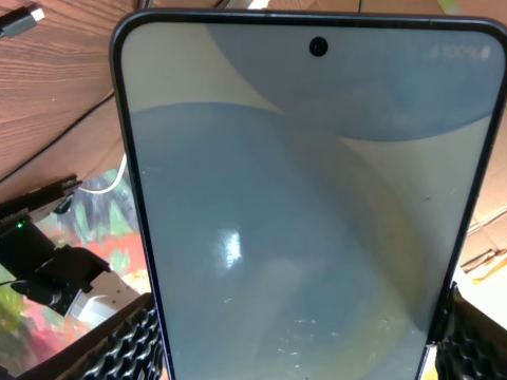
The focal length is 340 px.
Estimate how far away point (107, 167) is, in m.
0.720
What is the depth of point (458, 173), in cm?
7.2
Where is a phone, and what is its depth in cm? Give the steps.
Pixel: (310, 120)
Opposite edges: (134, 195), (476, 195)
Span in pixels = 476 - 134 = 342 px
True span ≈ 7.5 cm
Distance = focal length · true span / span in pixels = 340 · 7.5 / 342 = 7.5 cm
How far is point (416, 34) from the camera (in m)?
0.061
